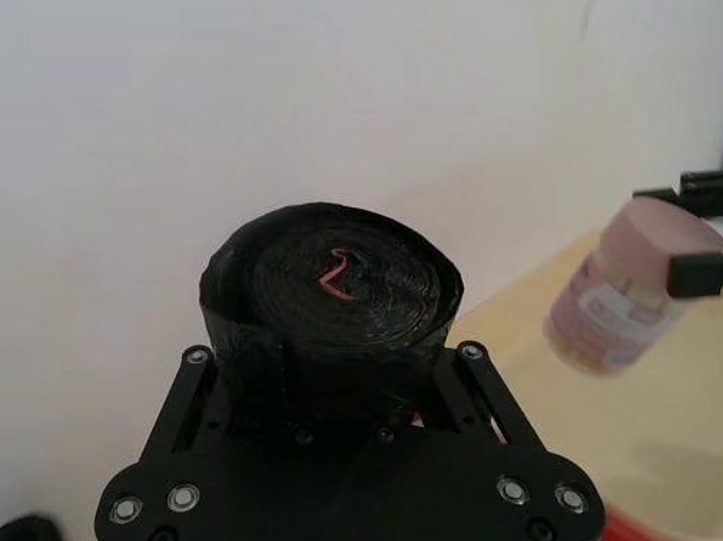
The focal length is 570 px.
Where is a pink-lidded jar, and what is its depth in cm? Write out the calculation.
Position in the image: (614, 311)
Endpoints: (568, 362), (691, 214)
Size in pixels = sqrt((691 - 568)^2 + (362 - 214)^2) = 192 px
Actual size ≈ 8.9 cm
Depth = focal length * actual size / size in pixels = 570 * 8.9 / 192 = 26.4 cm
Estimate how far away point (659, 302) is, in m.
0.242
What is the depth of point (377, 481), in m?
0.108
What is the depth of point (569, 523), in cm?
10.0
